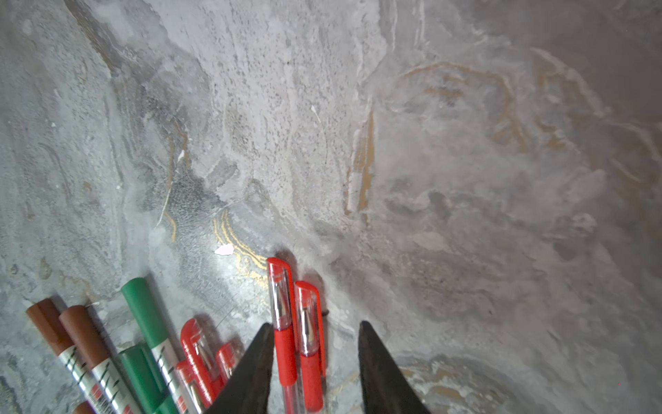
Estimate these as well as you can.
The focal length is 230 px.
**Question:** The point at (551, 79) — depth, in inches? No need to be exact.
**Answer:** Approximately 4 inches

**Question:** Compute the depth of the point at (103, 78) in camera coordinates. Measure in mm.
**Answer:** Approximately 153 millimetres

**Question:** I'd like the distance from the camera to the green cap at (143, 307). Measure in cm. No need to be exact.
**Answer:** Approximately 14 centimetres

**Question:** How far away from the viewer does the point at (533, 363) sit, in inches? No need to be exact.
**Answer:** Approximately 4 inches

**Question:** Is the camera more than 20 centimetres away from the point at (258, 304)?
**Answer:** No

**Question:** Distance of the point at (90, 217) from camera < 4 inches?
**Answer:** No

